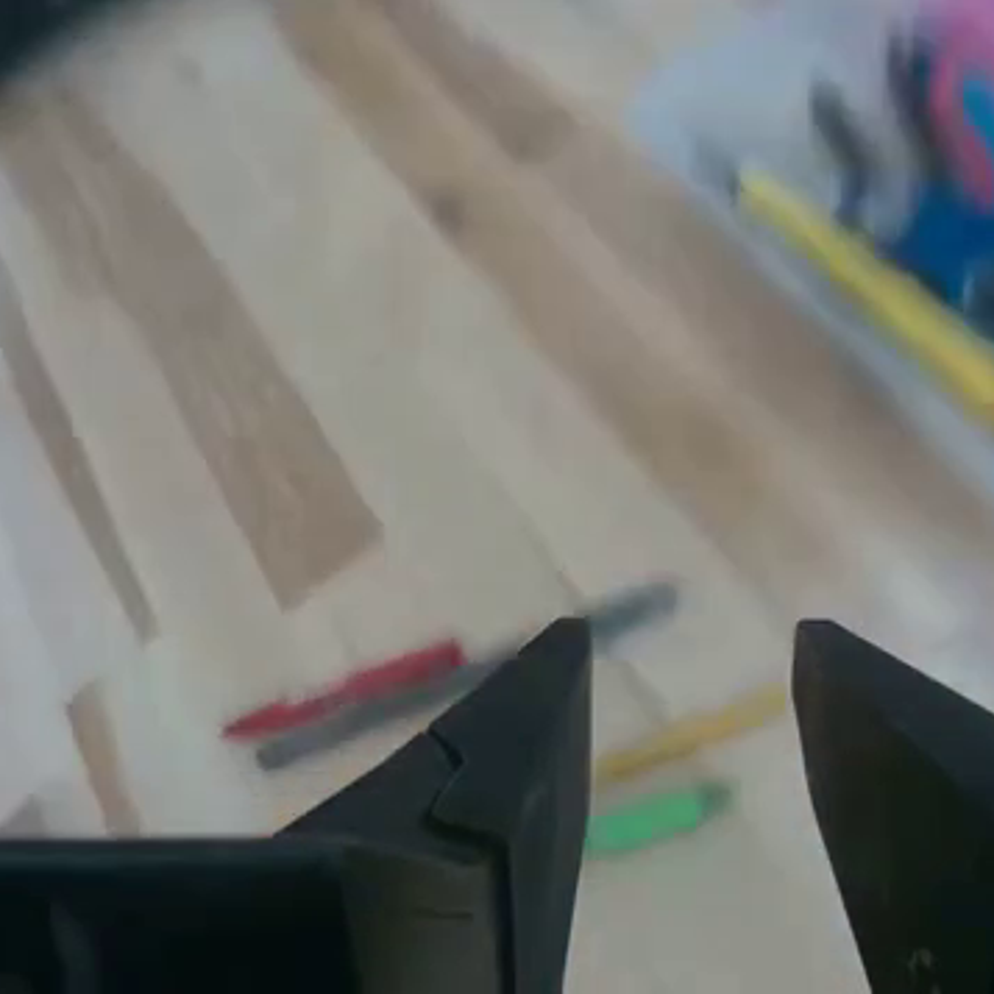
Turned upside down by a half turn, would the image show the green pen at pixel (666, 814) in its right half?
no

Suppose someone rolled the green pen at pixel (666, 814) directly at the yellow marker at pixel (975, 368). Would it head toward the left or right of the photo?
right

Treating the image as a 2D array with row 0 at the bottom, is the green pen at pixel (666, 814) in a lower-numbered row than the yellow marker at pixel (975, 368)?
yes

